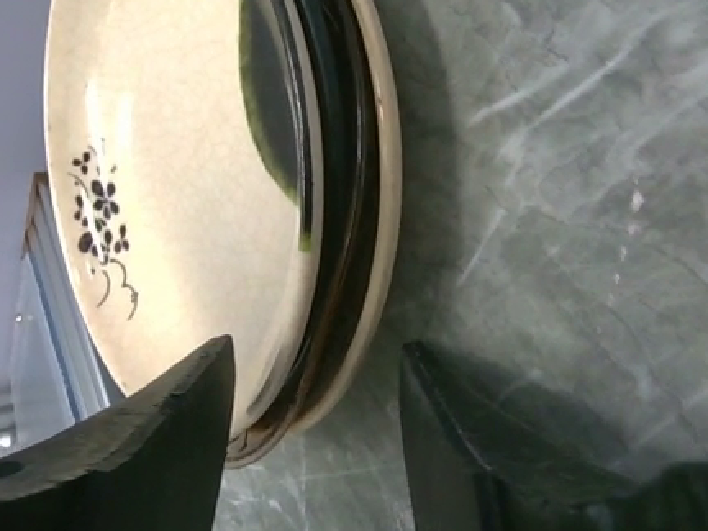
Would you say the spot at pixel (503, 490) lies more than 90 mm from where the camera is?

No.

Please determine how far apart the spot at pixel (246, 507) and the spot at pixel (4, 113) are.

Around 280 mm, point to point.

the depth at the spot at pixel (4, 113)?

Looks like 371 mm.

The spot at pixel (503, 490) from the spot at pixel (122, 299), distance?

Just about 178 mm.

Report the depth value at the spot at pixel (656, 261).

Looks like 104 mm.

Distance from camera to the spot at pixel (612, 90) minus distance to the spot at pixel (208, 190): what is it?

Roughly -71 mm.

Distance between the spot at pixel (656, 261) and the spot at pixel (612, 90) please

~29 mm

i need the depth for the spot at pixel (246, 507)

Looks like 232 mm.

